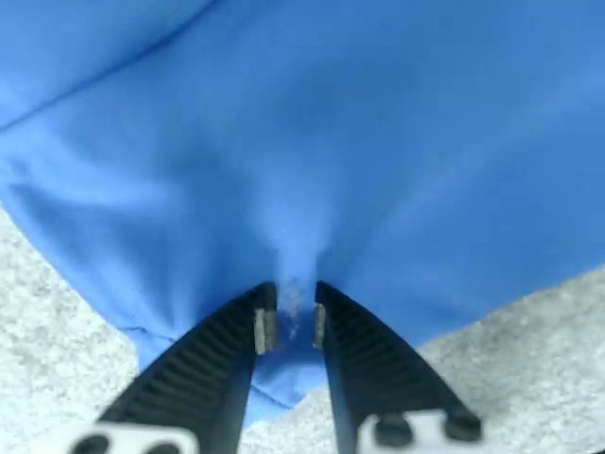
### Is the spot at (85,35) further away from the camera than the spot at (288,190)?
no

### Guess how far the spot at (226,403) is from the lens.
8.7 cm

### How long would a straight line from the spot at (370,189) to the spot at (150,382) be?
7.5 cm

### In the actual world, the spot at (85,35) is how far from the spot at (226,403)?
8.3 cm

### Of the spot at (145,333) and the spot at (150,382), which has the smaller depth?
the spot at (150,382)

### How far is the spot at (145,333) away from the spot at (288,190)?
6.8 cm

